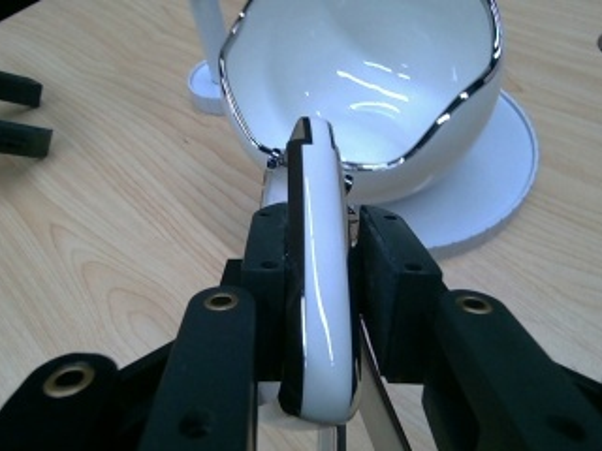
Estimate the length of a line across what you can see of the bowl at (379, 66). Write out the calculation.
Actual size ≈ 12.2 cm
Edges: (224, 101), (495, 101)
Size in the image = 495 - 224 = 271 px
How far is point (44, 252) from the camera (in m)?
0.26
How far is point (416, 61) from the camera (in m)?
0.23
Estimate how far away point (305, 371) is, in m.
0.07
